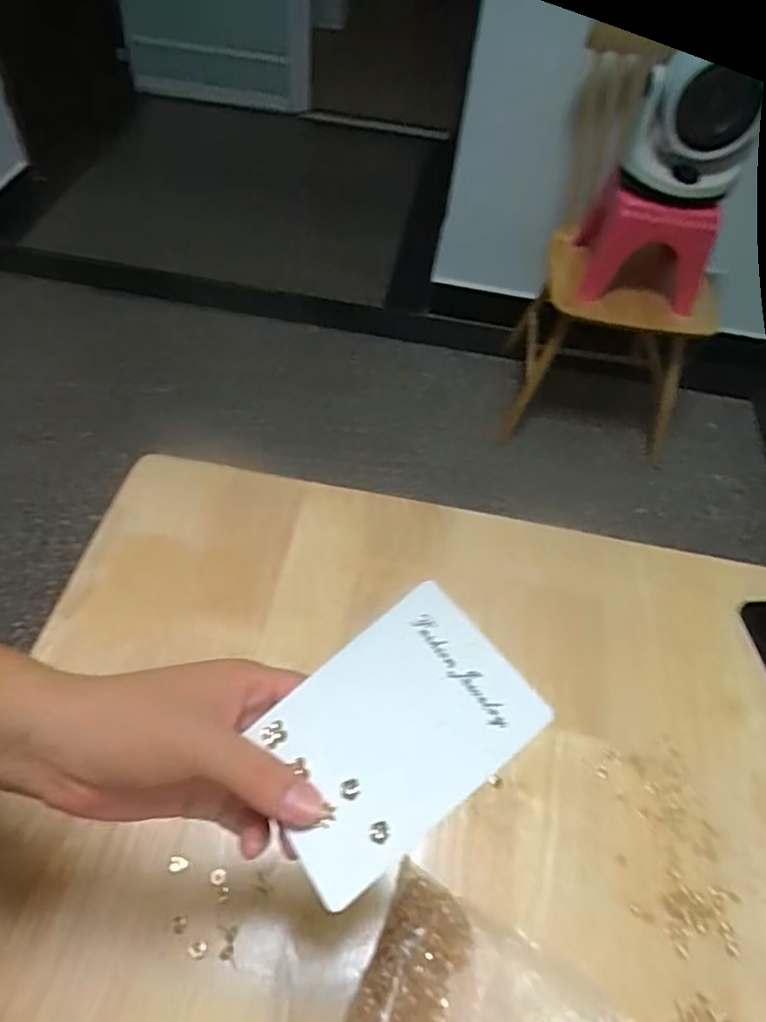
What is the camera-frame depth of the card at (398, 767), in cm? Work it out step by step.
Edges: (287, 841), (503, 654)
Actual span across the line of sight ≈ 11.4 cm
Span in the image = sqrt((503 - 287)^2 + (841 - 654)^2) = 286 px
Focal length ≈ 650 px
Depth = focal length * actual span / span in the image = 650 * 11.4 / 286 = 25.9 cm
